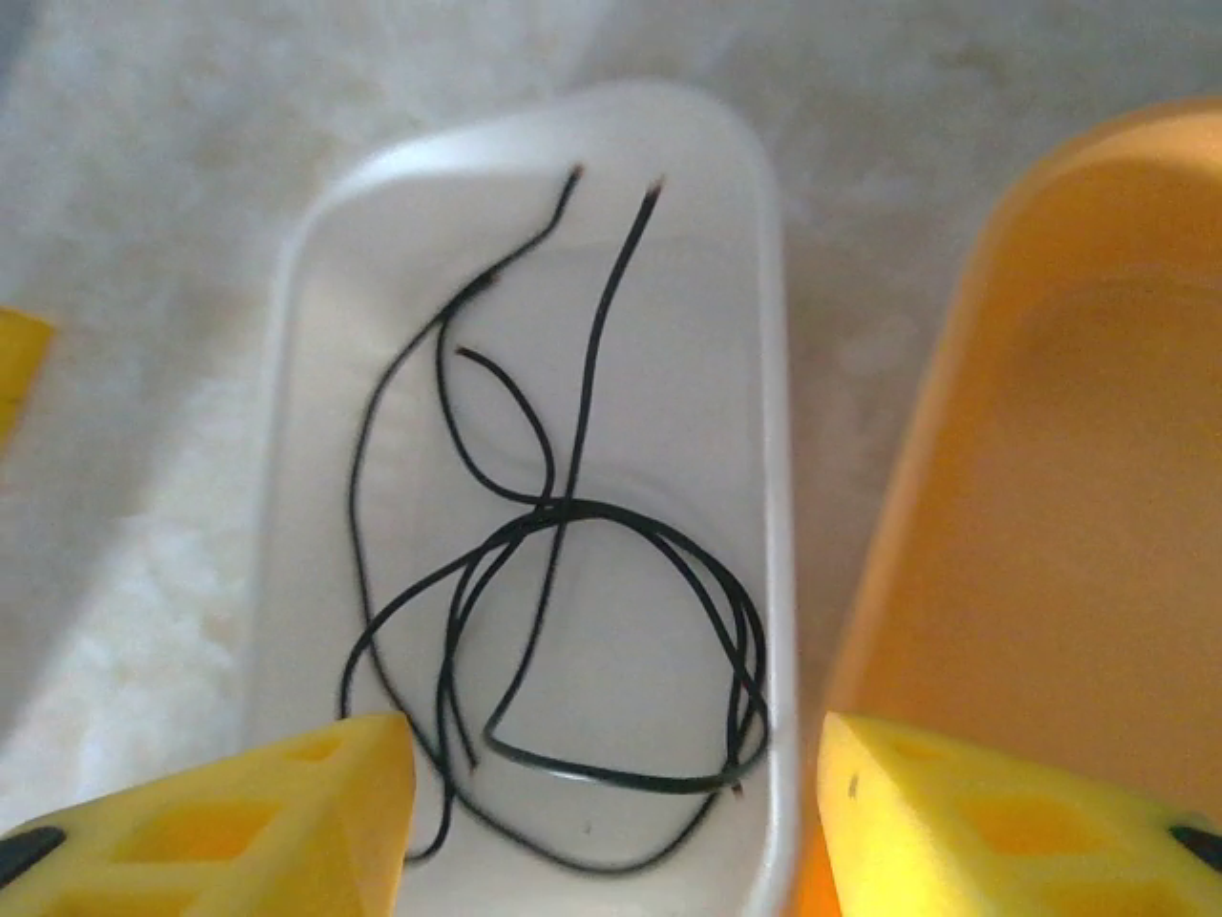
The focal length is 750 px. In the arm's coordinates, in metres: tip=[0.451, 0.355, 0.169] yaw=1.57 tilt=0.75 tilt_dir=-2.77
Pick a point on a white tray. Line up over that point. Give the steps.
White tray: pixel (690, 430)
Where the gripper would land: (768, 690)
Gap right in the image ≈ -0.023 m
Gap up in the image ≈ 0.085 m
Image right, in the arm's axes = (cos(yaw), sin(yaw)) = (cos(1.57), sin(1.57)) = (0.001, 1.000)
Image up, in the arm's axes = (-sin(yaw), cos(yaw)) = (-1.000, 0.001)
Move = gap right × image right + gap up × image up = -0.023 × (0.001, 1.000) + 0.085 × (-1.000, 0.001) = (-0.085, -0.023) m
Goal = tip + move = (0.451, 0.355) + (-0.085, -0.023) = (0.366, 0.332) m
Distance to move = √((-0.085)² + (-0.023)²) = 0.088 m
Lined up before moving (within 0.02 m)? 0.088 ≥ 0.02, so no
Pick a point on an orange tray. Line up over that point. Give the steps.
Orange tray: pixel (1037, 619)
Where the gripper would land: (768, 690)
Gap right in the image ≈ 0.077 m
Gap up in the image ≈ 0.020 m
Image right, in the arm's axes = (cos(yaw), sin(yaw)) = (cos(1.57), sin(1.57)) = (0.001, 1.000)
Image up, in the arm's axes = (-sin(yaw), cos(yaw)) = (-1.000, 0.001)
Move = gap right × image right + gap up × image up = 0.077 × (0.001, 1.000) + 0.020 × (-1.000, 0.001) = (-0.020, 0.077) m
Goal = tip + move = (0.451, 0.355) + (-0.020, 0.077) = (0.431, 0.432) m
Distance to move = √((-0.020)² + 0.077²) = 0.080 m
Lined up before moving (within 0.02 m)? 0.080 ≥ 0.02, so no
